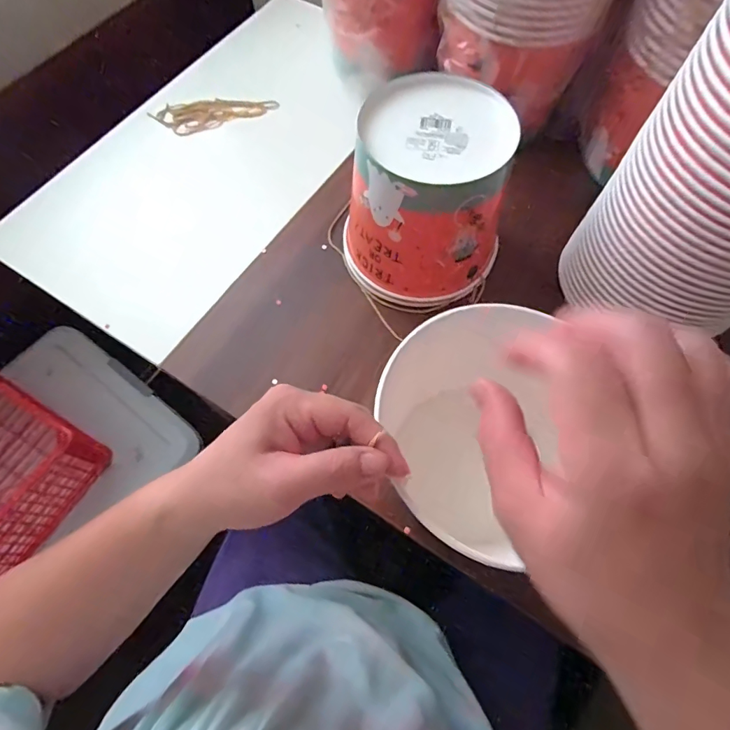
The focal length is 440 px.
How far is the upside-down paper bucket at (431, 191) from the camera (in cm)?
41.9
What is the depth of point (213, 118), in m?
0.580
